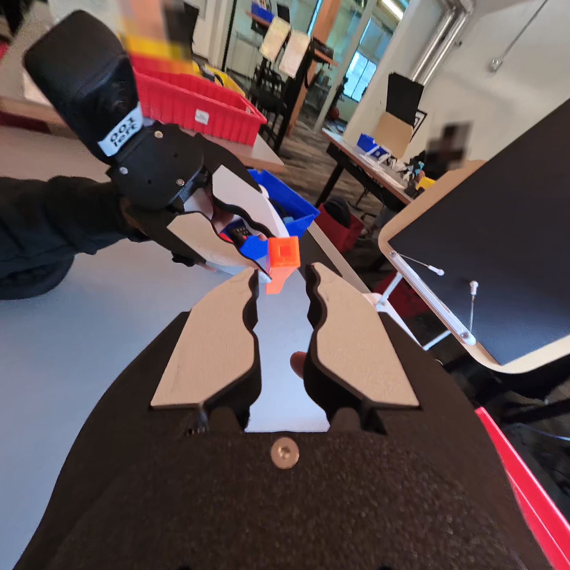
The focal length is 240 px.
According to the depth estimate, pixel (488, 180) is 0.43 m from the camera.
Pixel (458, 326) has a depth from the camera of 0.39 m.
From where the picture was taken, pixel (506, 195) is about 0.40 m away.
